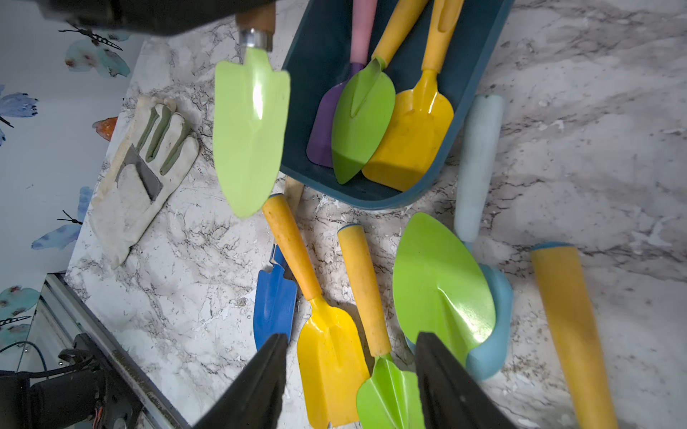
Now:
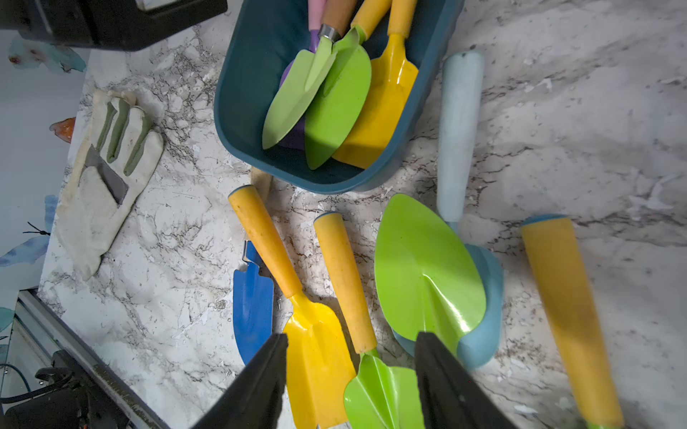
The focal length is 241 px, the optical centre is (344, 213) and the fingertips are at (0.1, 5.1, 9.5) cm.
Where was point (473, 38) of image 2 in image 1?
[493, 78]
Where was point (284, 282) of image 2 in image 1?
[306, 286]
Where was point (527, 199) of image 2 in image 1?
[537, 226]
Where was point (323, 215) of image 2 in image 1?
[347, 226]
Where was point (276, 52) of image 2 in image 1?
[319, 76]
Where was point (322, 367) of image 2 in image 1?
[336, 368]
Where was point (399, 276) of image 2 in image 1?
[415, 287]
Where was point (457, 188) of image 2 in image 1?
[474, 212]
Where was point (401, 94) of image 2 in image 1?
[432, 123]
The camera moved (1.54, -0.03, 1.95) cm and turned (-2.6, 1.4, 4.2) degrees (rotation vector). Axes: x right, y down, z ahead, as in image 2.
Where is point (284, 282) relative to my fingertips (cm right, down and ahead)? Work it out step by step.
In image 1: (306, 286)
Lens distortion: small
With the camera's turn undone = (306, 286) rotated by (2.6, -1.4, -4.2) degrees = (305, 277)
Disparity in x = 305 - 284 = 21 px
Pixels from centre = 305 - 344 = -39 px
Depth = (focal length * move right - pixels from centre * move ahead) / disparity = (241 * 1.54 - (-39) * 1.95) / 21 = (371.14 - (-76.05)) / 21 = 447.19 / 21 = 21.3 cm
Right of the camera ~ -5.3 cm
Down from the camera ~ 5.8 cm
Offset = (right, down, depth) - fingertips = (-5.3, 5.8, 21.3) - (0.1, 5.1, 9.5) = (-5.4, 0.7, 11.8) cm
Between the fingers? no
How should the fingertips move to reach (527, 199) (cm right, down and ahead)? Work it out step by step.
In image 1: (537, 226)
Lens distortion: small
With the camera's turn undone = (537, 226) rotated by (2.6, -1.4, -4.2) degrees = (528, 201)
Disparity in y = 201 - 199 = 2 px, too small to triangulate
Depth ~ 16.5 cm
Right of the camera = (x - centre x) * depth / focal length = (527 - 344) * 16.5 / 241 = 12.5 cm
Down from the camera = (y - centre y) * depth / focal length = (199 - 213) * 16.5 / 241 = -1.0 cm
Offset = (right, down, depth) - fingertips = (12.5, -1.0, 16.5) - (0.1, 5.1, 9.5) = (12.4, -6.1, 7.0) cm
Between the fingers? no
